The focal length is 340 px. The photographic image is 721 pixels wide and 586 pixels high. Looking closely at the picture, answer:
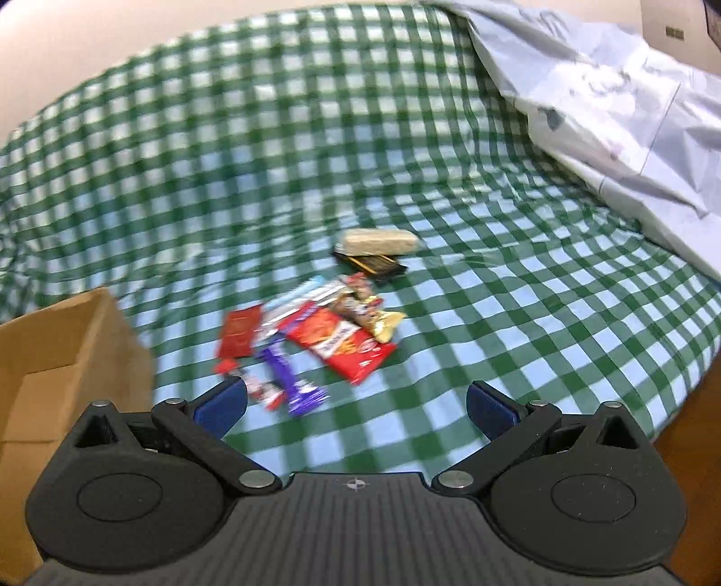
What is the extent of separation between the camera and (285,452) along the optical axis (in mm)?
283

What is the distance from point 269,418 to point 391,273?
245 mm

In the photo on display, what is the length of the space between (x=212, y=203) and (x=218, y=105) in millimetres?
191

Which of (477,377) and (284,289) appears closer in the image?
(477,377)

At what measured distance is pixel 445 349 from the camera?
35.3cm

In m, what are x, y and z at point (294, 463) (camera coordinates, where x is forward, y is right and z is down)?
(0.274, -0.056, 0.144)

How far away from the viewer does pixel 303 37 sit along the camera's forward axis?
50.5 centimetres

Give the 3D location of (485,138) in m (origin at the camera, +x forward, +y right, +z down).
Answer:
(0.666, 0.292, -0.372)

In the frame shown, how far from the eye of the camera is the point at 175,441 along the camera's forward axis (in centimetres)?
6.9

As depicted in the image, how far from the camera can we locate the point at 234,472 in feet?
0.192

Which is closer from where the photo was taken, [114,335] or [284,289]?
[114,335]

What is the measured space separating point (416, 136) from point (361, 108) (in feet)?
0.419

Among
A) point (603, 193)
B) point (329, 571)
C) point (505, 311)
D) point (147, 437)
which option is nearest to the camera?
point (329, 571)

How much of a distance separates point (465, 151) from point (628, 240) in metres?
0.390

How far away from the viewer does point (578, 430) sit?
0.072 m

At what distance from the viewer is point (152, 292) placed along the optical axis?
1.647 ft

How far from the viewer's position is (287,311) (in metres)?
0.428

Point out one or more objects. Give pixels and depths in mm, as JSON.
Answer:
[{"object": "flat red packet", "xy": [239, 331], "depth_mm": 400}, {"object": "purple bar", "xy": [289, 379], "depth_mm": 323}, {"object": "red wrapper", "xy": [343, 345], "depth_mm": 369}, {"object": "pale bar", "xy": [379, 241], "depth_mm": 473}, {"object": "crumpled white sheet", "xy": [609, 113], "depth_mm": 518}]
